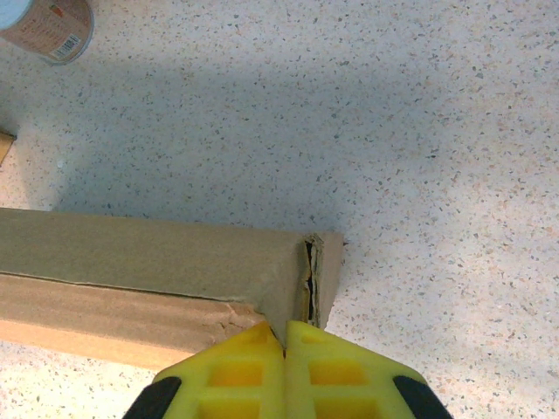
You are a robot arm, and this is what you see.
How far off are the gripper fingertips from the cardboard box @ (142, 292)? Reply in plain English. Close to 46mm.
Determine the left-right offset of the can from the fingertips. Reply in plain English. It's 206mm to the left.
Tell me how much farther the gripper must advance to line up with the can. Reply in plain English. 275mm more.
